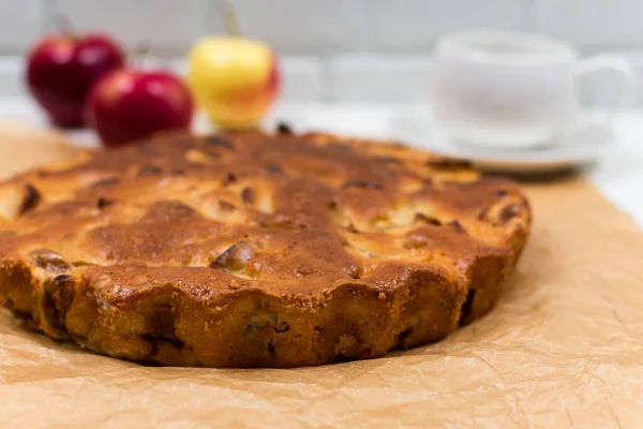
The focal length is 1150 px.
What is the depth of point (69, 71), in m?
0.805
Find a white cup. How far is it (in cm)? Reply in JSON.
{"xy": [514, 88], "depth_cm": 69.8}
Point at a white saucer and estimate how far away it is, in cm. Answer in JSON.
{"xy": [509, 159], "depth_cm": 69.7}
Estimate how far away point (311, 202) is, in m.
0.576
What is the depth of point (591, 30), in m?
0.839
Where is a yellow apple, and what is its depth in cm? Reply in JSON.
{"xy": [233, 79], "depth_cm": 80.0}
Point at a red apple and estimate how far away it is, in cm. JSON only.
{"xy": [138, 105], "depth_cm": 76.1}
